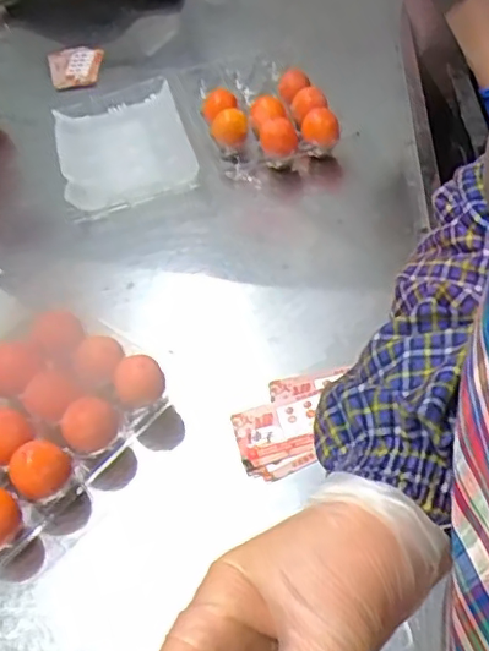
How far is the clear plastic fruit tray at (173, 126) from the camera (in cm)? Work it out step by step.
Opposite edges: (59, 166), (327, 99)
Physical size ≈ 31.2 cm
Size in pixels = sqrt((327 - 59)^2 + (166 - 99)^2) = 276 px
Focal length ≈ 690 px
Depth = focal length * physical size / size in pixels = 690 * 31.2 / 276 = 78.0 cm
